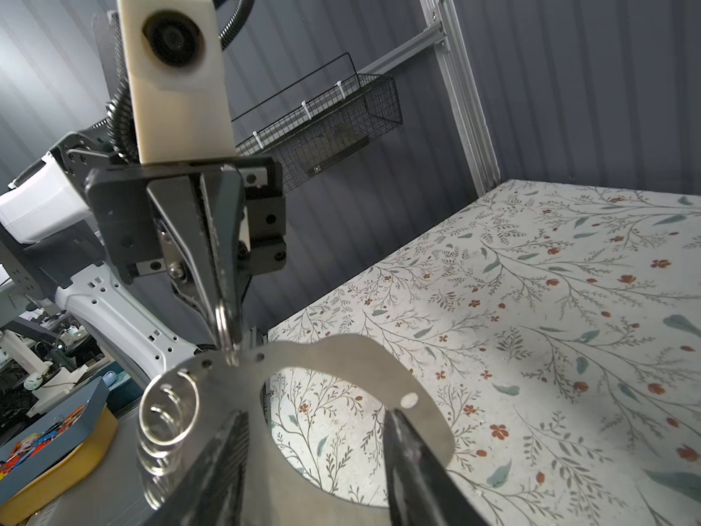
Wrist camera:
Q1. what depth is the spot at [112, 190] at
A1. 12.6 centimetres or so.

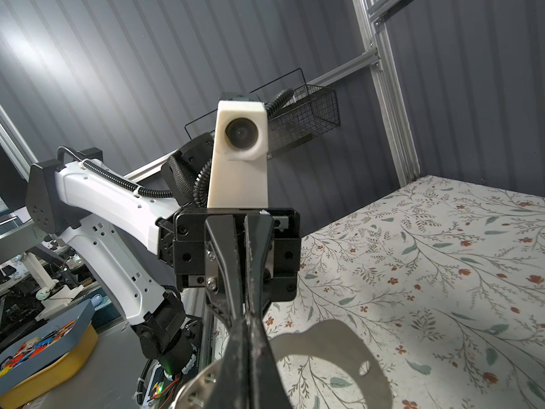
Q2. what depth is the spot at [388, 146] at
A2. 79.4 centimetres or so.

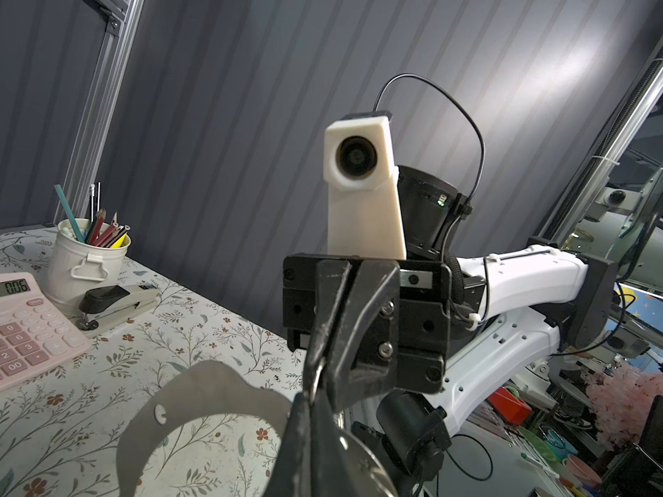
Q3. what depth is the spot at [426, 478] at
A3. 36.1 centimetres or so.

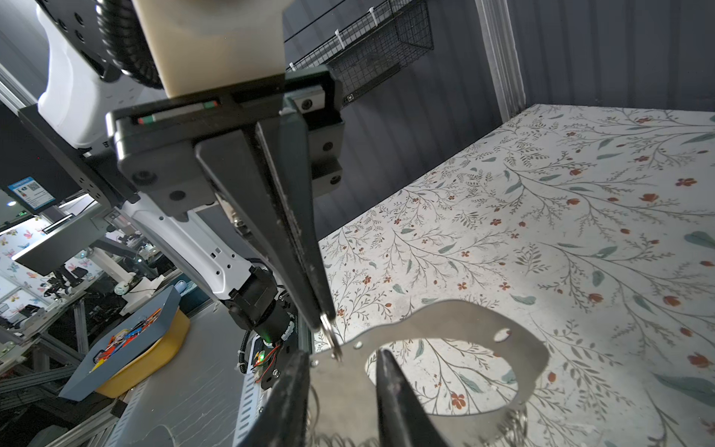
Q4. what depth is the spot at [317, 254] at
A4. 9.8 centimetres or so.

